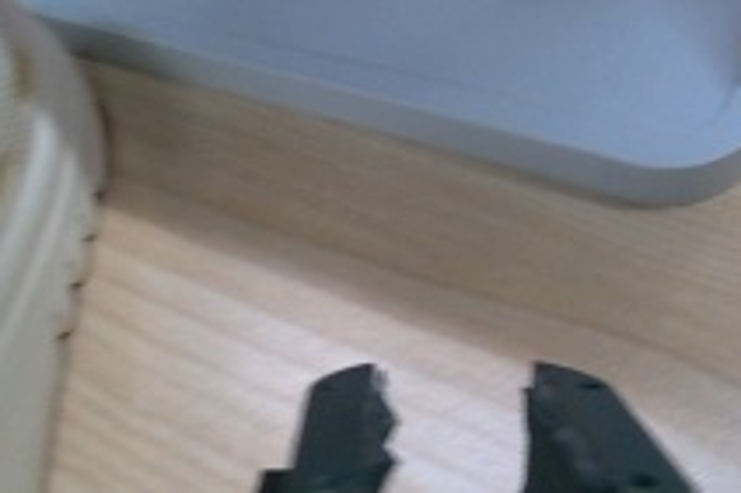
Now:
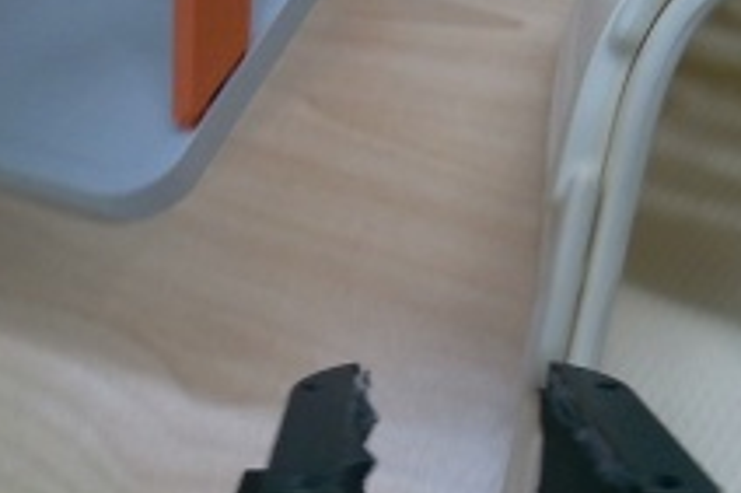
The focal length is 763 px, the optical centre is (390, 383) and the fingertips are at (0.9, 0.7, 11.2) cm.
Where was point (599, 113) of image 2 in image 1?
out of view
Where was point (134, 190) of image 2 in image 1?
[694, 167]
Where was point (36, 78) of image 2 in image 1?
[502, 17]
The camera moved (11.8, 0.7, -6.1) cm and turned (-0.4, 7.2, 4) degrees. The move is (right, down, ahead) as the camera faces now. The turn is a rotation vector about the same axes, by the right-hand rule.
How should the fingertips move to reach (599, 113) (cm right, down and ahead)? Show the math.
Same point in image 1: out of view, so can't triangulate
Estimated depth ≈ 12.1 cm
Right of the camera = (x - centre x) · depth / focal length = (599 - 390) · 12.1 / 763 = 3.3 cm
Down from the camera = (y - centre y) · depth / focal length = (113 - 383) · 12.1 / 763 = -4.3 cm
Offset = (right, down, depth) - fingertips = (3.3, -4.3, 12.1) - (0.9, 0.7, 11.2) = (2.4, -5.0, 0.9) cm
Is that point where the fingertips would close? no
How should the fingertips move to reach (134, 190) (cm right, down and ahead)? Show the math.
Same point in image 1: (694, 167)
Lens distortion: small
Corrected for the turn = (694, 167) rotated by (0.4, -7.2, -4) degrees = (573, 153)
Shift in x = 573 - 134 = 439 px
Pixels from centre = 573 - 390 = 183 px
Depth = (focal length · move right - pixels from centre · move ahead) / shift = (763 · 11.8 - 183 · (-6.1)) / 439 = (9003.4 - (-1116.3)) / 439 = 10119.7 / 439 = 23.1 cm
Right of the camera = (x - centre x) · depth / focal length = (134 - 390) · 23.1 / 763 = -7.8 cm
Down from the camera = (y - centre y) · depth / focal length = (190 - 383) · 23.1 / 763 = -5.8 cm
Offset = (right, down, depth) - fingertips = (-7.8, -5.8, 23.1) - (0.9, 0.7, 11.2) = (-8.7, -6.5, 11.9) cm
Is that point where the fingertips would close? no
